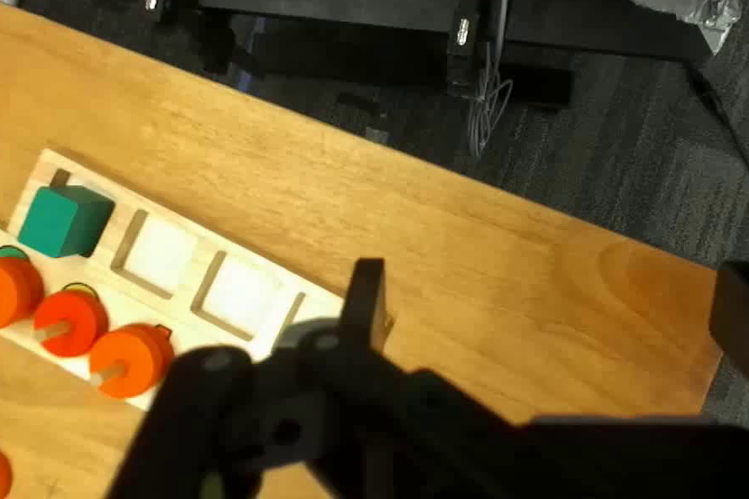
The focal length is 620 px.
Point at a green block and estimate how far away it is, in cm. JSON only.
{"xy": [69, 212], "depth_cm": 32.1}
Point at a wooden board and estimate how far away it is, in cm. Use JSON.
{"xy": [278, 302], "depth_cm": 33.8}
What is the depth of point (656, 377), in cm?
33.6
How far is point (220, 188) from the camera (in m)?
0.351
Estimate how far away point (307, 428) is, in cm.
11.5
